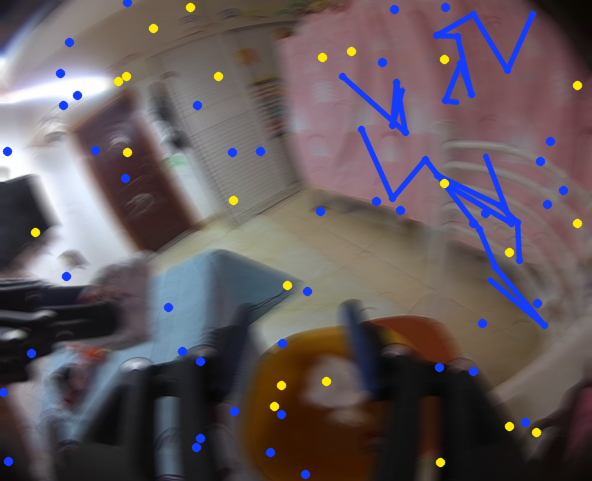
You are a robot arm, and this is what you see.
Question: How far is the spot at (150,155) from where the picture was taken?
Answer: about 202 centimeters

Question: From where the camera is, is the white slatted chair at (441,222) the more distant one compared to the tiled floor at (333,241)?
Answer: no

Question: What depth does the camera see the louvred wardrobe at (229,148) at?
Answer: about 193 centimeters

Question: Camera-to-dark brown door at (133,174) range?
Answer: about 201 centimeters

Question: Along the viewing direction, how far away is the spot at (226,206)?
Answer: about 213 centimeters

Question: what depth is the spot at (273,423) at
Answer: about 27 centimeters

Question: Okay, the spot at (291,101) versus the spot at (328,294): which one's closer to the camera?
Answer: the spot at (328,294)

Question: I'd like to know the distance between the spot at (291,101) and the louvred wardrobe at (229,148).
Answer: about 78 centimeters

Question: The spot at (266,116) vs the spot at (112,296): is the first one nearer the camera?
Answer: no

